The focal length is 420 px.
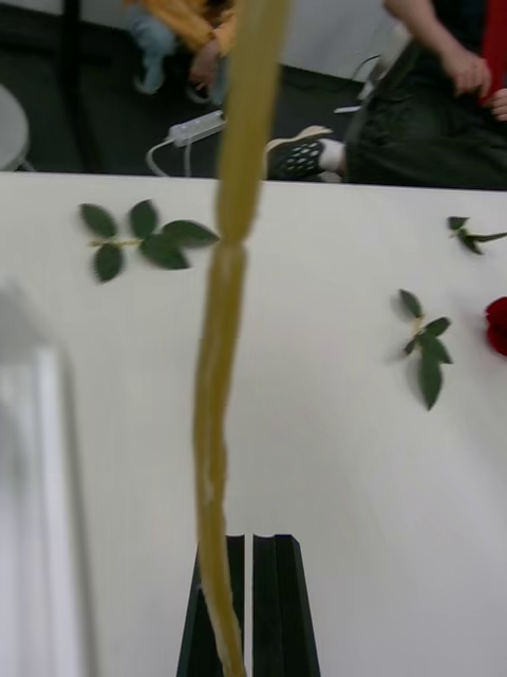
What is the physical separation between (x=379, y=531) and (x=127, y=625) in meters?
0.24

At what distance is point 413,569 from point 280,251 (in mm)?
381

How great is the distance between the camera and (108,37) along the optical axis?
1.78m

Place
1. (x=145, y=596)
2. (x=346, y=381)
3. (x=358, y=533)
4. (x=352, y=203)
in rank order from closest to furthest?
(x=145, y=596), (x=358, y=533), (x=346, y=381), (x=352, y=203)

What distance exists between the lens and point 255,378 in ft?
1.42

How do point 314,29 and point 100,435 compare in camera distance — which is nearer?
point 100,435

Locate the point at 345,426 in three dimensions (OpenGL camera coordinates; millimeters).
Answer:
(102, -96, -448)

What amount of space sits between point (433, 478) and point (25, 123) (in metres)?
1.52

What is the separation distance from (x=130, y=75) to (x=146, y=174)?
1.841ft

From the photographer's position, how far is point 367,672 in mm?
346

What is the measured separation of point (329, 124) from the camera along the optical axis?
2147 millimetres

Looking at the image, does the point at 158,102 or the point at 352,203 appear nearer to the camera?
the point at 352,203

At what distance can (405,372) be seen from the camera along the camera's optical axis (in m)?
0.52

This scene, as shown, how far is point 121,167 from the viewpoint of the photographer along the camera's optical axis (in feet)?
4.88

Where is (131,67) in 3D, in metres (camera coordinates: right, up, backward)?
(-0.513, 1.163, -1.756)

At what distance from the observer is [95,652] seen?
286mm

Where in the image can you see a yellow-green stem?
(224,317)

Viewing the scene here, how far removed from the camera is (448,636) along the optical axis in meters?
0.39
